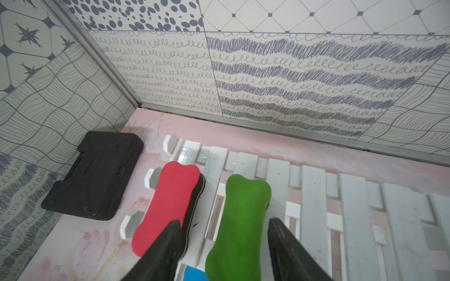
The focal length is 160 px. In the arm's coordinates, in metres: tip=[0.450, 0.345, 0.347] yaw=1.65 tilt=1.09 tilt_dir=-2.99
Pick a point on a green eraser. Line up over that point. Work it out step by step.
Green eraser: at (241, 219)
Where the gripper would land: (224, 228)
Gap right in the image: about 0.010 m
Gap up in the image: about 0.005 m
Image right, in the arm's axes = (cos(yaw), sin(yaw)) = (cos(1.65), sin(1.65)) = (-0.079, 0.997)
Image up, in the arm's axes = (-sin(yaw), cos(yaw)) = (-0.997, -0.079)
Move = gap right * image right + gap up * image up = 0.010 * (-0.079, 0.997) + 0.005 * (-0.997, -0.079) = (-0.006, 0.010) m
Goal = tip + move = (0.450, 0.345) + (-0.006, 0.010) = (0.444, 0.355) m
Distance to move = sqrt((-0.006)^2 + 0.010^2) = 0.012 m
Lined up before moving (within 0.02 m)? 0.012 < 0.02, so yes
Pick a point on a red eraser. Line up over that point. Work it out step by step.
Red eraser: at (170, 204)
Where the gripper would land: (224, 228)
Gap right in the image: about -0.047 m
Gap up in the image: about 0.019 m
Image right, in the arm's axes = (cos(yaw), sin(yaw)) = (cos(1.65), sin(1.65)) = (-0.079, 0.997)
Image up, in the arm's axes = (-sin(yaw), cos(yaw)) = (-0.997, -0.079)
Move = gap right * image right + gap up * image up = -0.047 * (-0.079, 0.997) + 0.019 * (-0.997, -0.079) = (-0.015, -0.048) m
Goal = tip + move = (0.450, 0.345) + (-0.015, -0.048) = (0.435, 0.297) m
Distance to move = sqrt((-0.015)^2 + (-0.048)^2) = 0.050 m
Lined up before moving (within 0.02 m)? 0.050 >= 0.02, so no
